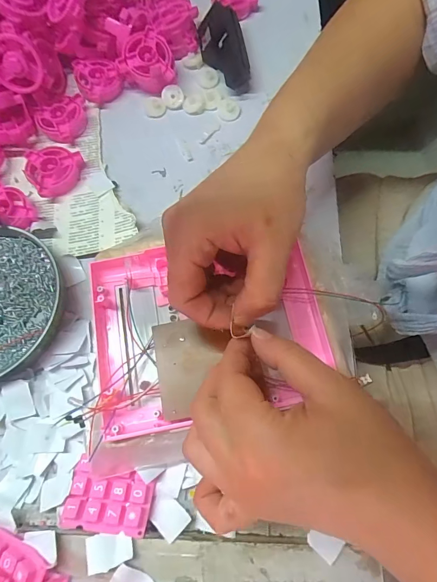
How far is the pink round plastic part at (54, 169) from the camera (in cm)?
34.5
